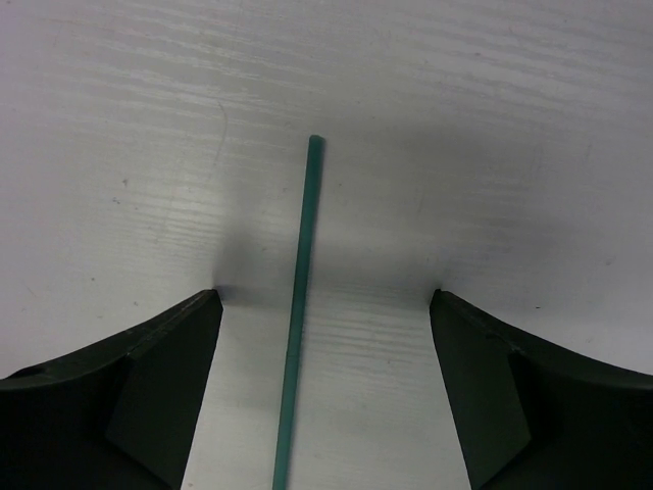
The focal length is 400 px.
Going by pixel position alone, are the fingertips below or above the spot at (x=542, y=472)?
Above

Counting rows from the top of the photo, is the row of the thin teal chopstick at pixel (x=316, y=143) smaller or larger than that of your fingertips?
Smaller

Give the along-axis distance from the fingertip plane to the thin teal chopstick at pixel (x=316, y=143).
2.3 centimetres

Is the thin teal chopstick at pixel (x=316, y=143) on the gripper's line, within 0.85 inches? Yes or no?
No

